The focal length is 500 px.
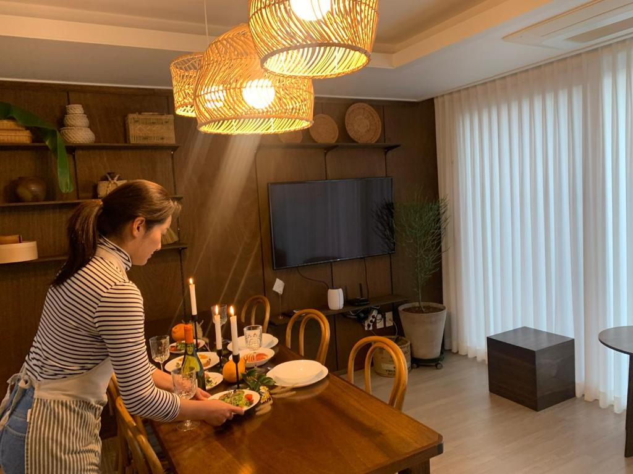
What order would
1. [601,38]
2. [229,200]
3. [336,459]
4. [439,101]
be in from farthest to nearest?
[439,101], [229,200], [601,38], [336,459]

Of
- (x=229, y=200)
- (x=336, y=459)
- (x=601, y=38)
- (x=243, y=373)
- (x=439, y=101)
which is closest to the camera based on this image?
(x=336, y=459)

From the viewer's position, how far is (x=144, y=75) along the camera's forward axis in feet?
10.9

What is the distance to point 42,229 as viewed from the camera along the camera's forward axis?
3359mm

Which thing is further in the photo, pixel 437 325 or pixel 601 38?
pixel 437 325

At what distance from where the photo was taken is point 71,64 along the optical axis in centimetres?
298

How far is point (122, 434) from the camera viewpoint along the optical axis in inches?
81.1

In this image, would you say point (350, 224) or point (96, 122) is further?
point (350, 224)

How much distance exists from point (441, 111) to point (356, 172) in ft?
3.36

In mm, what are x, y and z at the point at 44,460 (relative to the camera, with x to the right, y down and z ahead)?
(-803, 659, 1469)

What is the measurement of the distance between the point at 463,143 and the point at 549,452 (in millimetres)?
2624

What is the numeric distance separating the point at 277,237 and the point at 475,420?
196 cm

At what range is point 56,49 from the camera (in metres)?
2.70

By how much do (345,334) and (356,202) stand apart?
46.7 inches

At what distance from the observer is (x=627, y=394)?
311cm

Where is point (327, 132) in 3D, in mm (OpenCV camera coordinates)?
(92, -887, 4215)

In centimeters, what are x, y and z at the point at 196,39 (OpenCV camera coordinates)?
(-69, -114, 287)

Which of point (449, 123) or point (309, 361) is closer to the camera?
point (309, 361)

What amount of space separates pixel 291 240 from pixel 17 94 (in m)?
2.15

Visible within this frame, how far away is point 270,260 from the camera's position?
4113mm

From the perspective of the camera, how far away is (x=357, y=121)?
14.4 feet

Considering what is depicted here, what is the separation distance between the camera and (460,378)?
4133mm

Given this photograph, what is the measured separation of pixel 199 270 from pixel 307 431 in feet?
7.87
